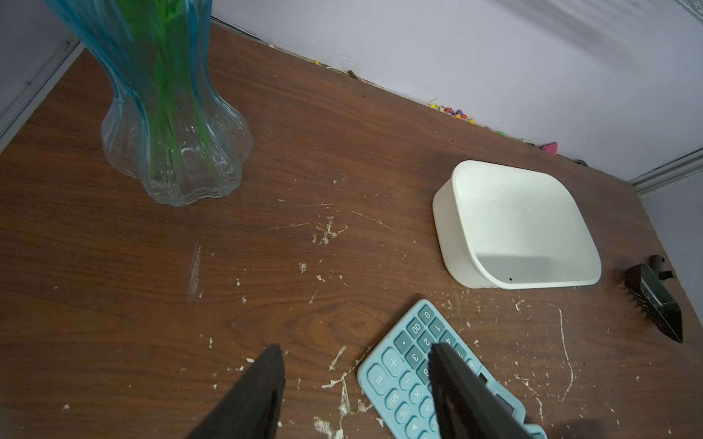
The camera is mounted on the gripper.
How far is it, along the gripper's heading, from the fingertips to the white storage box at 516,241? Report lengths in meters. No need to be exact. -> It's 0.27 m.
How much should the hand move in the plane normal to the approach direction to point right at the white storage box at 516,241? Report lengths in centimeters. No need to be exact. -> Go 26 cm to the right and 12 cm down.
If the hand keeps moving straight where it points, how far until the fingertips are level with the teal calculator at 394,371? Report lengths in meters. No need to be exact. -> About 0.09 m along the axis.
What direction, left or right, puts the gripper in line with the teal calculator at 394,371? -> Hmm, right.
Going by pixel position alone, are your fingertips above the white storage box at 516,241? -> No.
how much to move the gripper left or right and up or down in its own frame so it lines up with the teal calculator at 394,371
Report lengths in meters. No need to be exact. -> To line the gripper up with the teal calculator at 394,371 in its own frame, it should move 0.04 m to the right and 0.15 m down.
